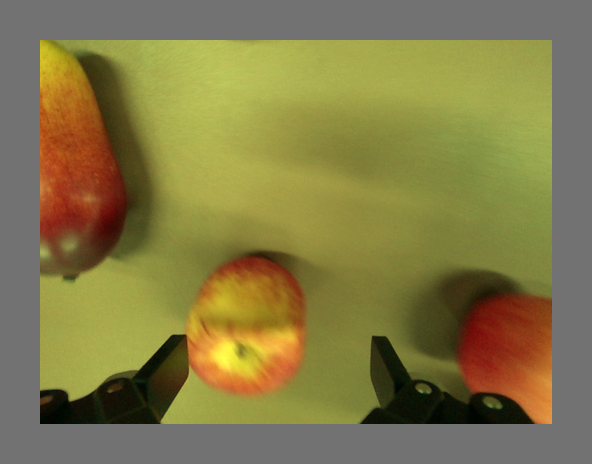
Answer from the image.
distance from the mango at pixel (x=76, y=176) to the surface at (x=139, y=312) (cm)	12
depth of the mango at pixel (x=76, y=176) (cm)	15
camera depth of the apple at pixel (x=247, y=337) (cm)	16
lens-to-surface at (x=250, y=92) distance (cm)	17
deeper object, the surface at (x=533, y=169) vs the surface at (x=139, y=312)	surface at (x=139, y=312)
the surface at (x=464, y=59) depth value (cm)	16
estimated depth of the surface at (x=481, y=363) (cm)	18
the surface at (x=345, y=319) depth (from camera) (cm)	23
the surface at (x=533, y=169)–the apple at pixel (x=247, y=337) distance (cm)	19
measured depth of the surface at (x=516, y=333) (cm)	17
